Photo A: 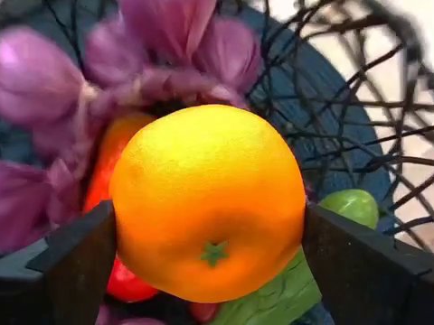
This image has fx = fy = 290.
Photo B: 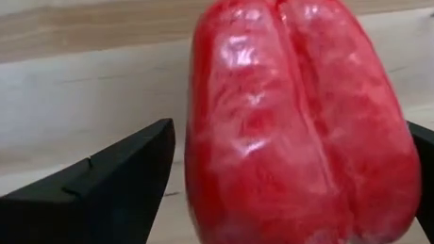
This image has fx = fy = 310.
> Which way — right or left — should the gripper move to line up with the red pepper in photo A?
Left.
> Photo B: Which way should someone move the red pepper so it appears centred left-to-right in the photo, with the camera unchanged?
Left.
